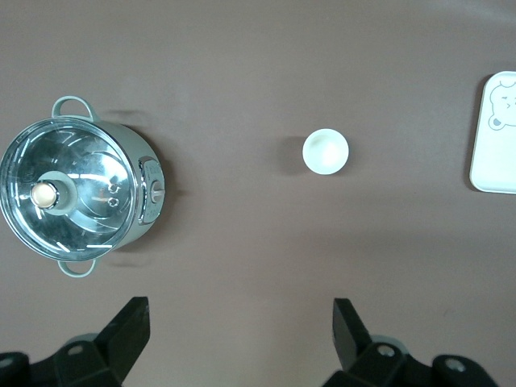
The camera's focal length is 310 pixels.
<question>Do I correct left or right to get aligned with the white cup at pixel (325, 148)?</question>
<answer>Right, no doubt.</answer>
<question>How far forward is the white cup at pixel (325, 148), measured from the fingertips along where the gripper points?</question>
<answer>I'd say 397 mm.</answer>
